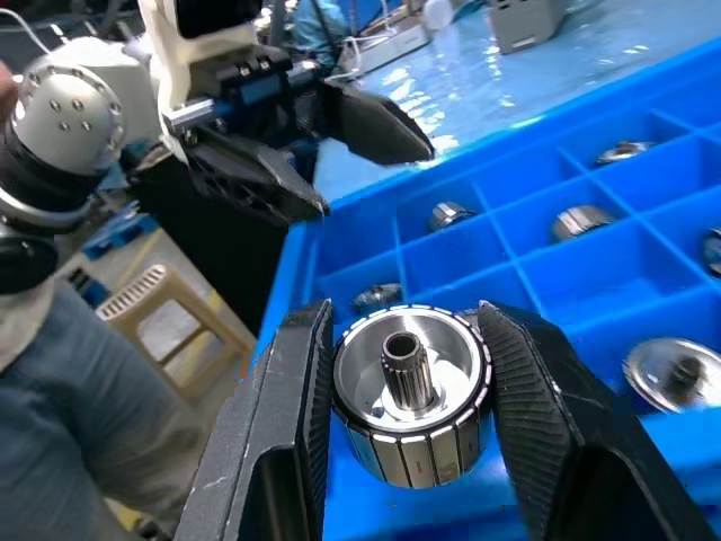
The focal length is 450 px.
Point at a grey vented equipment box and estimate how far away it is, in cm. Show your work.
Location: (524, 23)
Edge pixels: (493, 27), (558, 27)
Apparent size = 558 - 493 = 65 px
Physical size ≈ 8.1 cm
Distance = focal length · physical size / apparent size = 450 · 8.1 / 65 = 56.1 cm
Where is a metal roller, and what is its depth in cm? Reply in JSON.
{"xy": [411, 369], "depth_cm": 8.1}
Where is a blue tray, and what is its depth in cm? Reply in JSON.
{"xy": [624, 284], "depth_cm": 20.3}
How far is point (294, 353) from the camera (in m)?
0.074
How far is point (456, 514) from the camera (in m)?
0.112
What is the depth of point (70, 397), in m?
0.535
